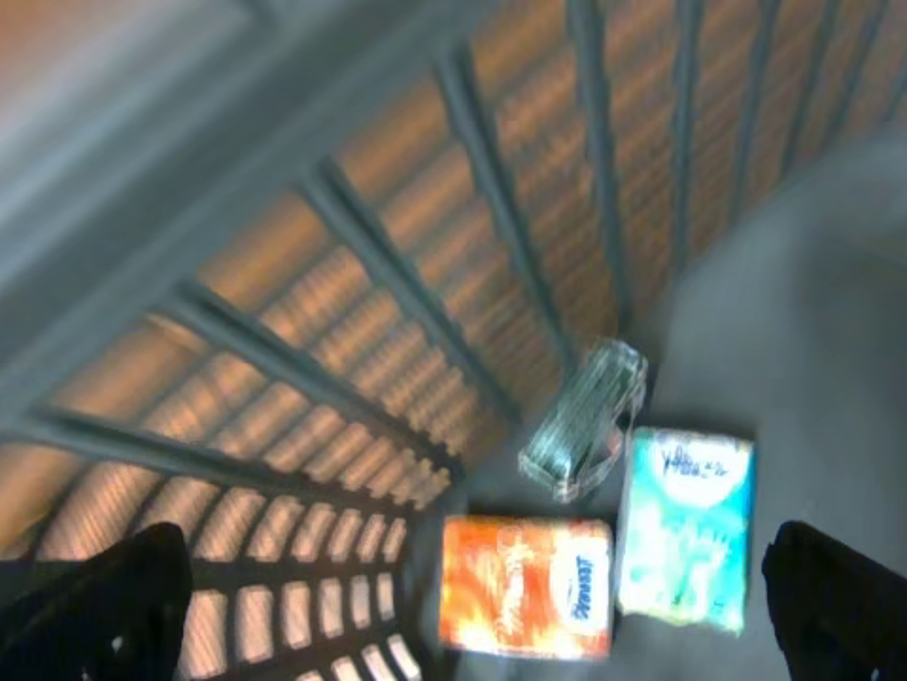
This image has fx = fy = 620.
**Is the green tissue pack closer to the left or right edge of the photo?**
right

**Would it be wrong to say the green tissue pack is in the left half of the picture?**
yes

